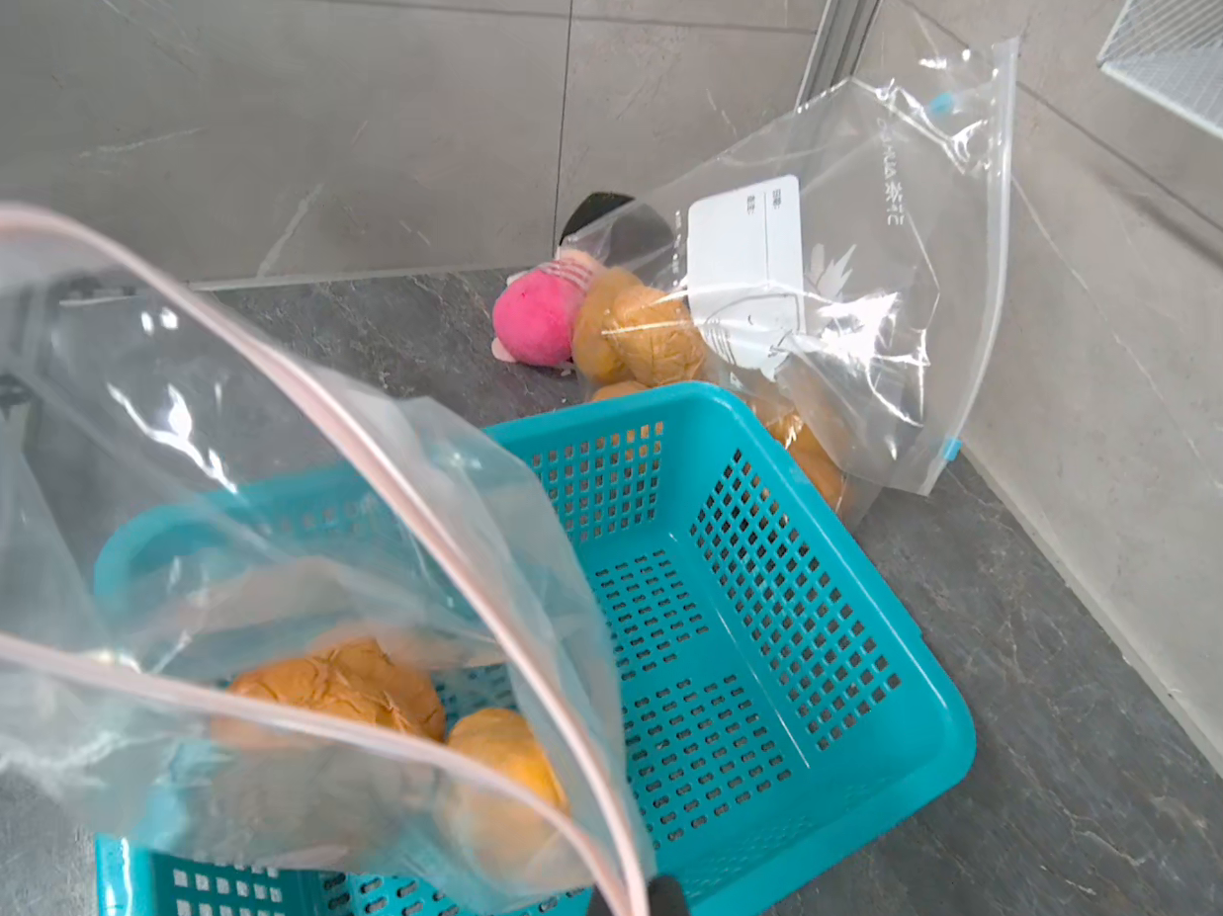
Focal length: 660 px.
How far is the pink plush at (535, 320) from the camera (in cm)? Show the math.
Physical span ≈ 8.6 cm
Edges: (523, 361), (556, 256)
Span in pixels = √((556 - 523)² + (361 - 256)²) = 110 px
Depth = focal length × physical span / span in pixels = 660 × 8.6 / 110 = 51.6 cm
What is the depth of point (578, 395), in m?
0.560
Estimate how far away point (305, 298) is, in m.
0.570
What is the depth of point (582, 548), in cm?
45.1
